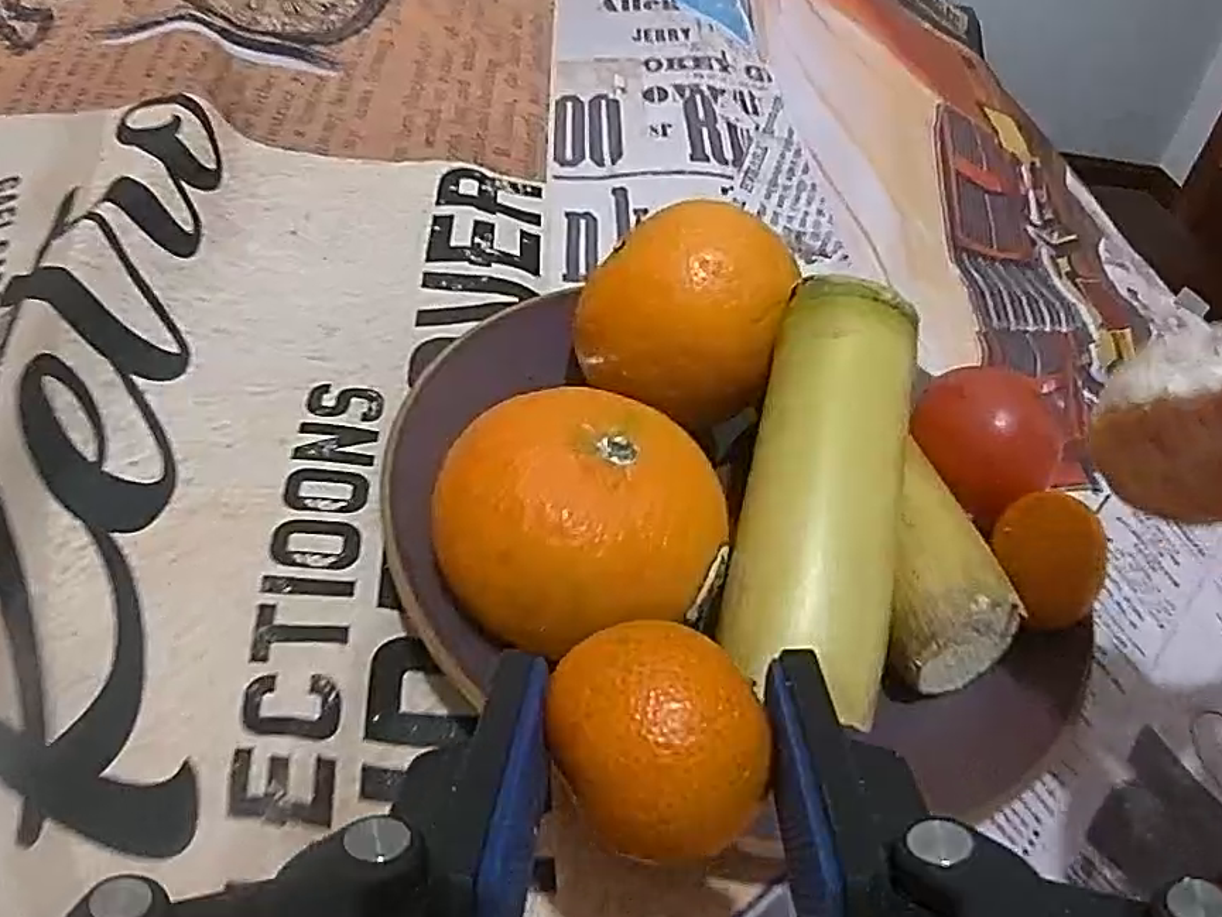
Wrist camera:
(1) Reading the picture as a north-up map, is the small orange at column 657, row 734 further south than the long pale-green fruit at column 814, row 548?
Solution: yes
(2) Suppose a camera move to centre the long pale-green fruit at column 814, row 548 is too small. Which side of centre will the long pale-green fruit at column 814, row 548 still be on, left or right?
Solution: right
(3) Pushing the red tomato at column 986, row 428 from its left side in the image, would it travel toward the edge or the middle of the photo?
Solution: the edge
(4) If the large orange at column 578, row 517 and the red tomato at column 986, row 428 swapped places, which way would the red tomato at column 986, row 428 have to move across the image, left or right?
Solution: left
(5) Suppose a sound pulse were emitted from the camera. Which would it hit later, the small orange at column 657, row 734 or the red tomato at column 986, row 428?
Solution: the red tomato
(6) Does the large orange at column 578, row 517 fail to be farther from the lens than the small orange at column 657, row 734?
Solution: no
